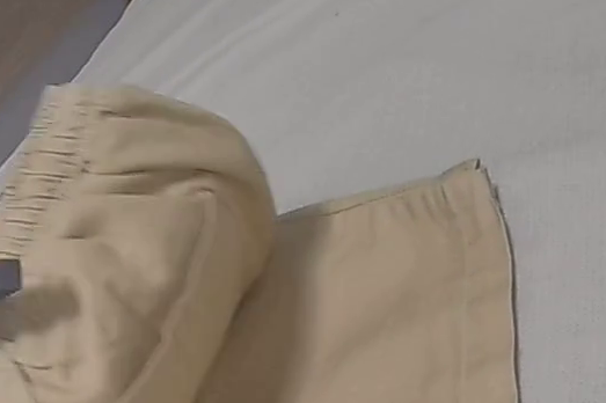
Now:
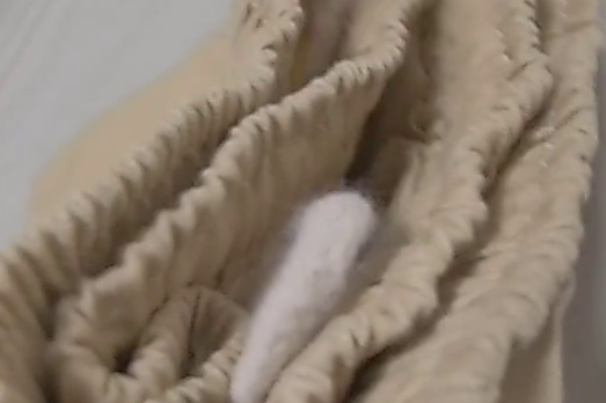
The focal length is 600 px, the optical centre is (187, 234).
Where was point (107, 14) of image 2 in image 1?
[262, 104]
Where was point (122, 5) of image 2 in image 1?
[277, 104]
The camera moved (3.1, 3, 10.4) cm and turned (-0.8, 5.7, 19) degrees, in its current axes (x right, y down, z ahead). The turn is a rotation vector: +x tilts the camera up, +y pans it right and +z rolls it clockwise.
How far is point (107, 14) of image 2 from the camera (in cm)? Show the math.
Match in image 1: (262, 104)
Lens distortion: too large to triangulate
Depth by eye ≈ 41.2 cm
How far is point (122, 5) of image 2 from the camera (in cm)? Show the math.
Match in image 1: (277, 104)
Lens distortion: too large to triangulate
Depth by eye ≈ 39.4 cm
